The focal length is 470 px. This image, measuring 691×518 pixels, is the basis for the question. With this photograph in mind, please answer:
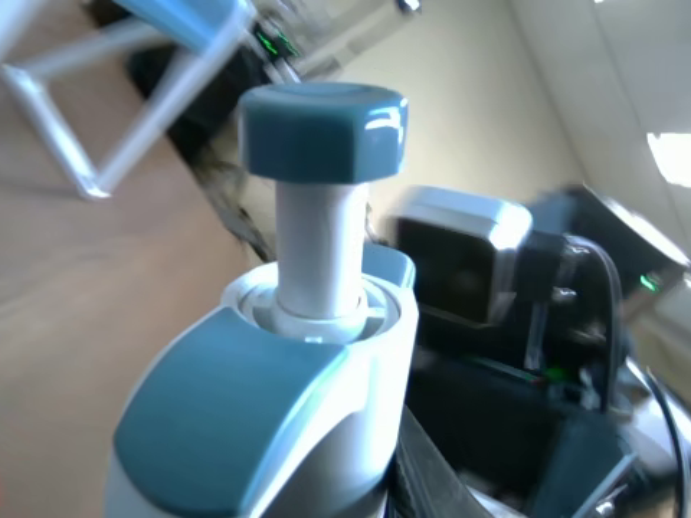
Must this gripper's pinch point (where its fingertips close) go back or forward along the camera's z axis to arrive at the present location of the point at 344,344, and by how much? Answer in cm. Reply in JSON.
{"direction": "back", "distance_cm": 2.7}

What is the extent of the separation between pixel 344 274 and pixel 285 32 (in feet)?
10.444

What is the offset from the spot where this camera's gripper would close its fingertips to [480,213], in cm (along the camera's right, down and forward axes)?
(5.6, -5.2, 7.0)

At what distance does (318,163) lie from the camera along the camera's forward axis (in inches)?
2.29

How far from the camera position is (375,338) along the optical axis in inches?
2.66

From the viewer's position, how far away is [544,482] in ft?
0.506

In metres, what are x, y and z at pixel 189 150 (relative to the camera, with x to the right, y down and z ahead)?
(-0.382, -0.265, 1.105)

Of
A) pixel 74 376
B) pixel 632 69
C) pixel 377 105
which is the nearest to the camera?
pixel 377 105

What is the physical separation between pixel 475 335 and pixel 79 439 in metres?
0.325

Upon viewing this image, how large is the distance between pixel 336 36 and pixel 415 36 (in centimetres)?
60.2

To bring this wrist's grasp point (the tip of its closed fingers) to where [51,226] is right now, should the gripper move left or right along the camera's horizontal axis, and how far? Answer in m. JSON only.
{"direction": "left", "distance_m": 0.293}

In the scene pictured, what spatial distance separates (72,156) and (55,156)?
19 millimetres

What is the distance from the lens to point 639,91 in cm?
299.2

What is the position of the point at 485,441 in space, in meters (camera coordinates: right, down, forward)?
(0.052, 0.069, 0.182)

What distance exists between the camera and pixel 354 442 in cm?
6.6

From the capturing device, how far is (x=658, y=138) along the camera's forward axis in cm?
296.9

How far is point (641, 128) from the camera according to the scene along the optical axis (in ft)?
10.261

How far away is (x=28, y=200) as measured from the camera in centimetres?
43.5

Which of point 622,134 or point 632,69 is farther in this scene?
point 622,134

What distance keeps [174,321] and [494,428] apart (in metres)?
0.488

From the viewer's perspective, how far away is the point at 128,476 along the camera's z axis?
5.1 centimetres

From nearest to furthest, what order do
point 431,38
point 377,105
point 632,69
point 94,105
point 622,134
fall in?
point 377,105 < point 94,105 < point 632,69 < point 622,134 < point 431,38

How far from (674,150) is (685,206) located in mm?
429

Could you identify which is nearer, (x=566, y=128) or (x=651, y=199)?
(x=651, y=199)

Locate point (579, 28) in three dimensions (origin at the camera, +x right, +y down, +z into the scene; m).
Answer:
(1.488, -1.483, 3.153)

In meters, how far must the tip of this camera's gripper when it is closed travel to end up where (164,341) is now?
0.493
